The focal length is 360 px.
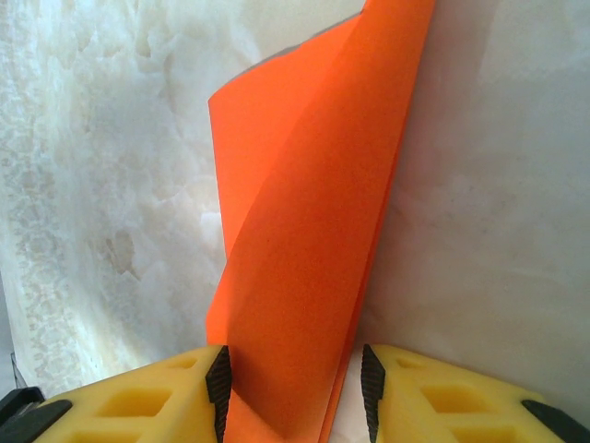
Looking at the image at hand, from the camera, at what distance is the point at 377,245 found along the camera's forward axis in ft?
0.291

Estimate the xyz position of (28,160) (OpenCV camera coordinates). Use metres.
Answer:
(-0.245, -0.060, 0.330)

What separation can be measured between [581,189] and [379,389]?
56mm

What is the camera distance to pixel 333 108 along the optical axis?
80mm

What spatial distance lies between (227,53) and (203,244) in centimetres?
7.0

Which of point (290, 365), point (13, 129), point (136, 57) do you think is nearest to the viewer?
point (290, 365)

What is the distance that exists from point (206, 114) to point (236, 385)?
9.0cm

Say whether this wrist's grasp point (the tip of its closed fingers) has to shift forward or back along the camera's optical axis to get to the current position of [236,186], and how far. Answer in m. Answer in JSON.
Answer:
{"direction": "forward", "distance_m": 0.025}

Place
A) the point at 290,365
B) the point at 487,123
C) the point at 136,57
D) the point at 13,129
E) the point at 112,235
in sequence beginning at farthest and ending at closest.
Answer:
1. the point at 13,129
2. the point at 112,235
3. the point at 136,57
4. the point at 290,365
5. the point at 487,123

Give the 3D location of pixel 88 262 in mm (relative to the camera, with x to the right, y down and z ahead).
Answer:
(-143, 26, 250)

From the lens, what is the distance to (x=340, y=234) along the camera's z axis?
8.4cm

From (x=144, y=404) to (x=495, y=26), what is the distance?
9.8 centimetres

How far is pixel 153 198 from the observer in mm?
168

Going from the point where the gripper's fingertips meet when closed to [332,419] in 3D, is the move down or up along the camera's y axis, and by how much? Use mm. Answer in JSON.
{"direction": "down", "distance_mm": 20}

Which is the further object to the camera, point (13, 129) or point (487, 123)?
point (13, 129)

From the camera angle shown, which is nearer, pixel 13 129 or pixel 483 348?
pixel 483 348

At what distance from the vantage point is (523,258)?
6.7 centimetres

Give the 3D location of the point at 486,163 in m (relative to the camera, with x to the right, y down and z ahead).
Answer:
(0.037, -0.012, 0.069)

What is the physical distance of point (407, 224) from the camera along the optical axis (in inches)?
3.25

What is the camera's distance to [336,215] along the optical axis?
0.272 feet

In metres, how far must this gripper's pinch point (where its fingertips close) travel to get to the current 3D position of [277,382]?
0.008

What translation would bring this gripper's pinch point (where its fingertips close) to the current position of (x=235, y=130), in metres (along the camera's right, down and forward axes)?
(-0.020, -0.065, 0.022)

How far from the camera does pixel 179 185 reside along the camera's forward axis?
0.149m

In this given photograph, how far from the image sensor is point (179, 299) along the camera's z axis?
0.165 m

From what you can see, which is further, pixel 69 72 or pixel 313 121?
pixel 69 72

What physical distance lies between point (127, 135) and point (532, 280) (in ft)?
0.578
